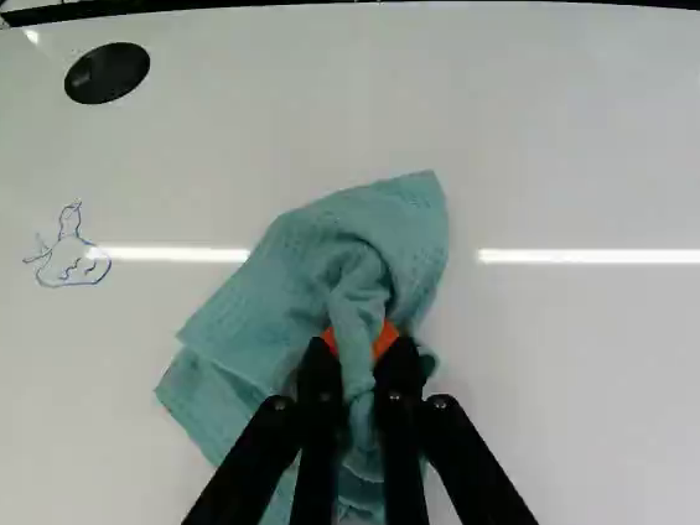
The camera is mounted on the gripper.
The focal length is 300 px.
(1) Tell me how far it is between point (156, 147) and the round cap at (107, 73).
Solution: 12.5 cm
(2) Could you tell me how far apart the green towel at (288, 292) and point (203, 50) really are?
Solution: 29.8 cm
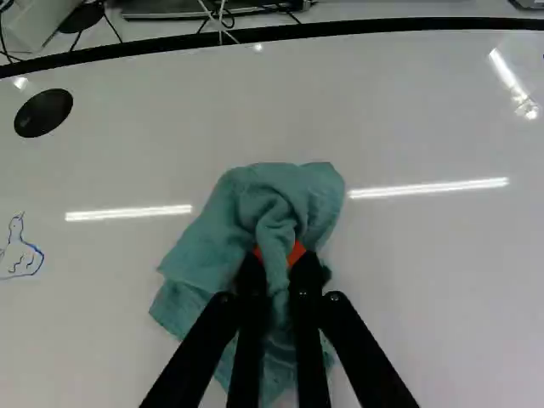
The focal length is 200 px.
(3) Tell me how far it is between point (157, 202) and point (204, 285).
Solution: 12.1 cm
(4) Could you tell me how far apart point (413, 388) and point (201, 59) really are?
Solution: 46.9 cm
